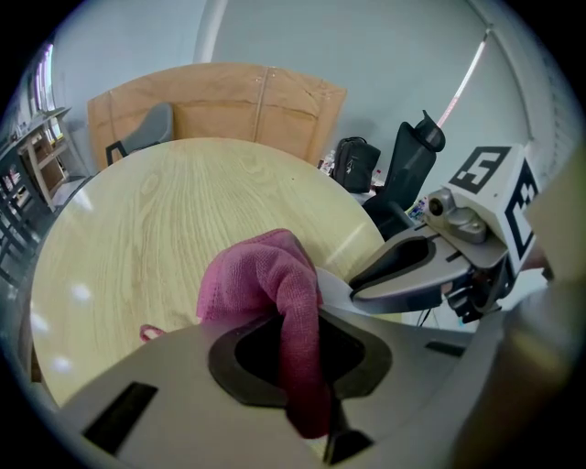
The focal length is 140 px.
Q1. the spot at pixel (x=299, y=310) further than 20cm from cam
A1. no

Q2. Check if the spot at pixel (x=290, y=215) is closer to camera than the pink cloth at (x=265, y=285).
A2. no

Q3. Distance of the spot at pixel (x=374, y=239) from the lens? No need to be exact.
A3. 23cm

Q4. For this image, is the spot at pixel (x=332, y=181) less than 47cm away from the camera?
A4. yes

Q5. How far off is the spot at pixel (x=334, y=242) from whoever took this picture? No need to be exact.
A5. 19cm

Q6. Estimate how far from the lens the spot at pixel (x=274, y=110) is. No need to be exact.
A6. 59cm

